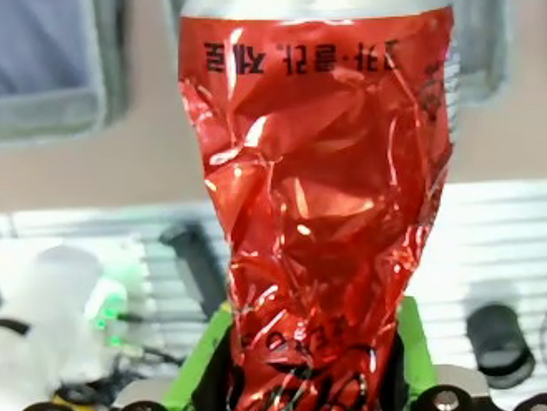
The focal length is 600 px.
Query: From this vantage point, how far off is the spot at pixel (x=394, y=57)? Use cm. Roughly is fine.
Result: 10 cm.
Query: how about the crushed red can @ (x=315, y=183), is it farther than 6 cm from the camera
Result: Yes.
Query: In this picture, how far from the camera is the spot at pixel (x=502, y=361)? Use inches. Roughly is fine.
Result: 30 in.
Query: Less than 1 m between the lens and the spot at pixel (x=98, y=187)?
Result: Yes.
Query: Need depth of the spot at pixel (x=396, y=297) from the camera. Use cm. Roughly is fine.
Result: 12 cm.
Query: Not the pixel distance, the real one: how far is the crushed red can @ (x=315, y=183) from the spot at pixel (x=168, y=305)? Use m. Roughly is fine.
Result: 0.78 m.
